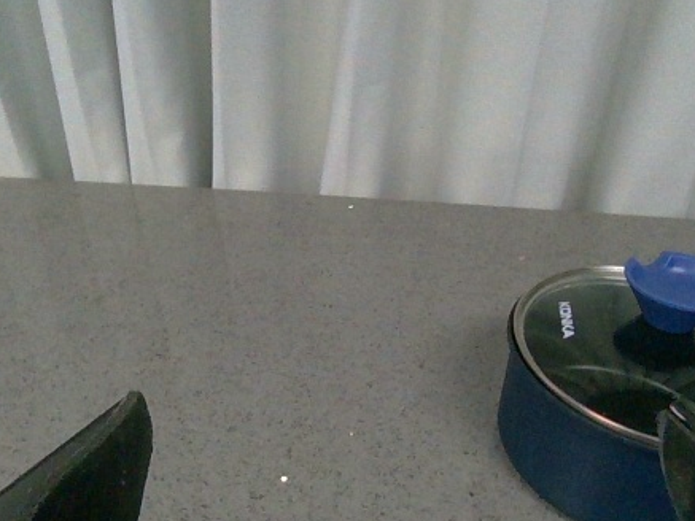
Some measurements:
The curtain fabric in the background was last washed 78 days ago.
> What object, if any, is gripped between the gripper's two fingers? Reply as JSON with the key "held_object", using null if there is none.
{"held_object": null}
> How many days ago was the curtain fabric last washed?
The curtain fabric was last washed 78 days ago.
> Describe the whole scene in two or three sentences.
A dark blue pot with a see-through lid and a blue knob sits at the right side of a speckled grey surface, partly cut off by the photo's edge. Pale curtains hang across the background. Dark gripper fingers show at the lower left and lower right, and most of the surface is empty.
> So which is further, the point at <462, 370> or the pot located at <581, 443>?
The point at <462, 370>.
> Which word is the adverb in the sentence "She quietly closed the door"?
Quietly
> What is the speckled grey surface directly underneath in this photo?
The speckled grey surface is under a dark blue pot with a lid.
